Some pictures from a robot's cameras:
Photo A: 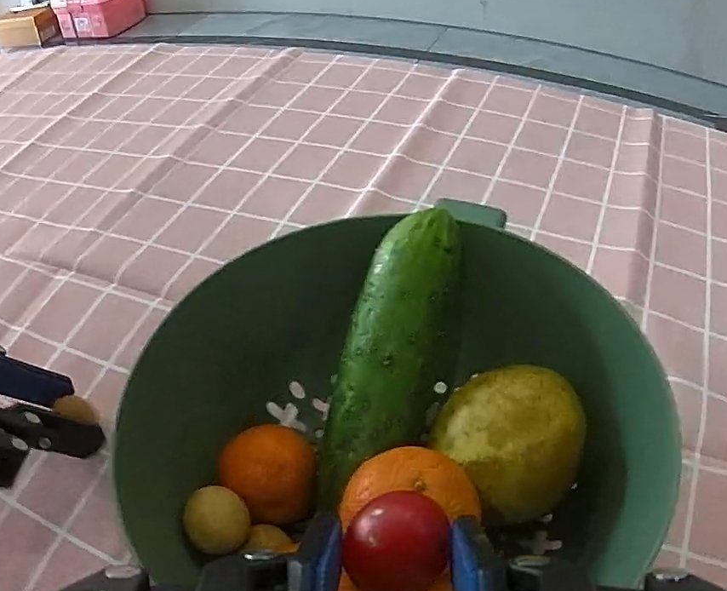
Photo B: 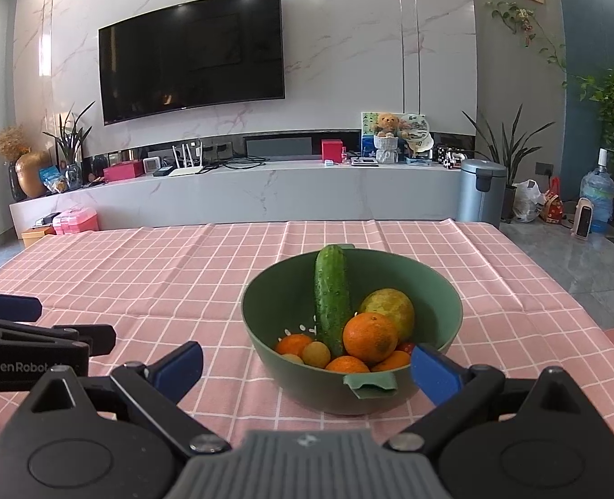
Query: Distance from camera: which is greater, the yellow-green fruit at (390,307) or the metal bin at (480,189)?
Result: the metal bin
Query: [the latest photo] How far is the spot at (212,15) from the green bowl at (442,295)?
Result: approx. 197.0 cm
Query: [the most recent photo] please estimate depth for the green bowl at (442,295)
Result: approx. 30.1 cm
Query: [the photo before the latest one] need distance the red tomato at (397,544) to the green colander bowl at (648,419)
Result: approx. 11.7 cm
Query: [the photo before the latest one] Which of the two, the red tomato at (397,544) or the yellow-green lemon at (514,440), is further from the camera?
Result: the yellow-green lemon
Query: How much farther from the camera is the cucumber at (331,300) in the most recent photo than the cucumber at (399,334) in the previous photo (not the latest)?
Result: 7.7 cm
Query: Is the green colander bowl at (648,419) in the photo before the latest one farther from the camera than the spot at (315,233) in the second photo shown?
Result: no
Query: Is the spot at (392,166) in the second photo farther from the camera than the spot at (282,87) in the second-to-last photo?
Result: yes
